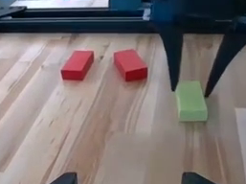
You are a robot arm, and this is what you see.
Q: need width of the green block @ [190, 101]
A: 0.046 m
B: 0.031 m
A: B
Q: What's the camera depth reading for the green block @ [190, 101]?
A: 0.341 m
B: 1.593 m
C: 3.443 m
D: 0.737 m
A: A
